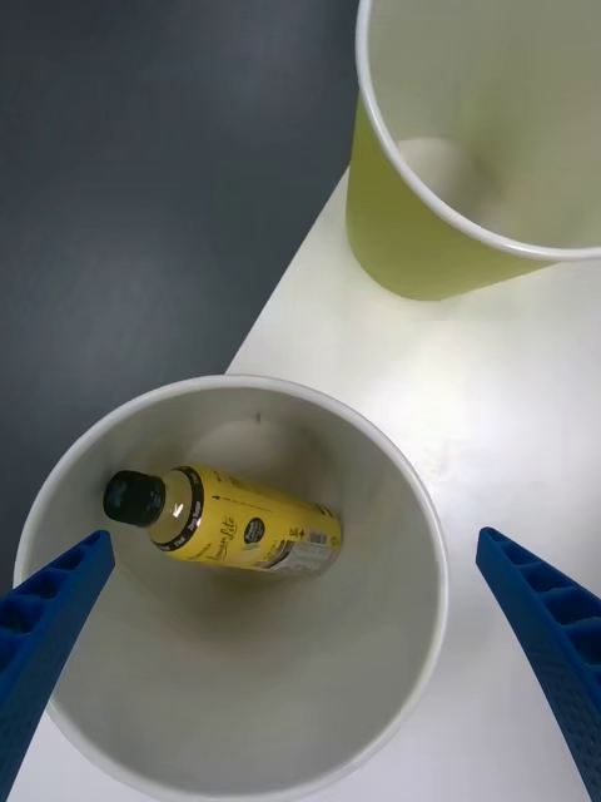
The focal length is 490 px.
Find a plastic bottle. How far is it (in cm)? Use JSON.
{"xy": [233, 526], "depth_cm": 31.7}
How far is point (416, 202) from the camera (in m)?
0.243
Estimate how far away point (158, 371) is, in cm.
46.7
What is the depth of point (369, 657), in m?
0.284
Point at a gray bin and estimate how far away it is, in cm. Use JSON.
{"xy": [413, 650], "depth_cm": 25.0}
